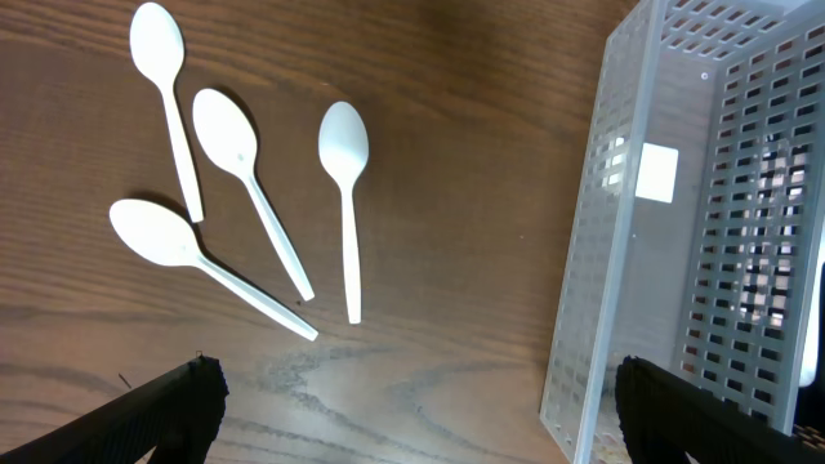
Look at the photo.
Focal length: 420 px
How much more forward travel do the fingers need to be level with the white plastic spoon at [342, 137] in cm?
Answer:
Roughly 24.5 centimeters.
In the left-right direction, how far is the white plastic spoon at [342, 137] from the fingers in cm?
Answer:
Left 5.5 centimeters.
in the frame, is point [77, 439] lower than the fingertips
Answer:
Yes.
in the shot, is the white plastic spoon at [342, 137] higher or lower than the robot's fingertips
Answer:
Higher.
